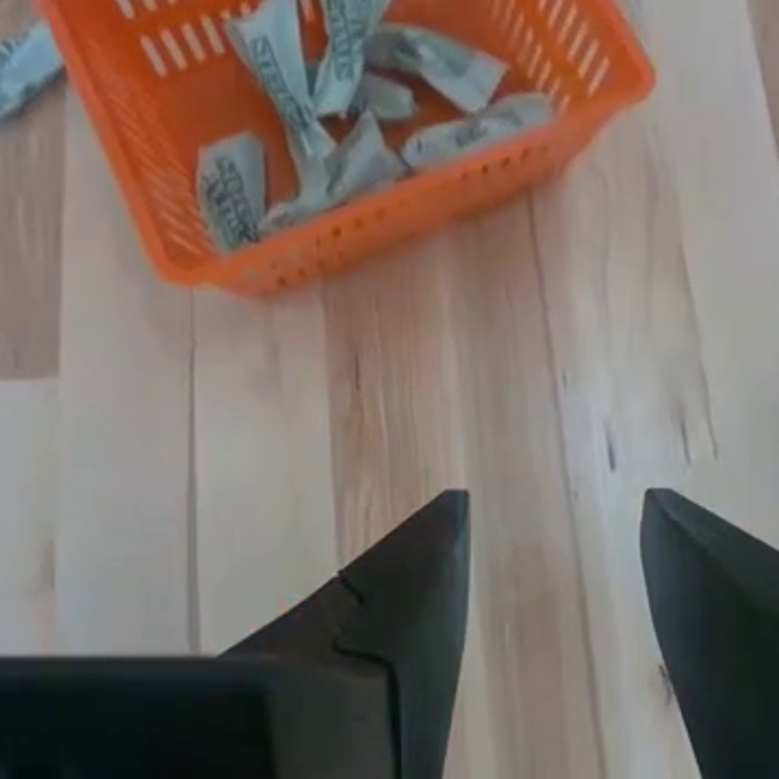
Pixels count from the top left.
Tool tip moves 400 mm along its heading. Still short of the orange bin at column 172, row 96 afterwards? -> no
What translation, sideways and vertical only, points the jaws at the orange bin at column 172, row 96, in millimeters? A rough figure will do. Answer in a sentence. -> Pointing the fingers straight at the orange bin at column 172, row 96 calls for a shift of 124 mm to the left and 68 mm up.
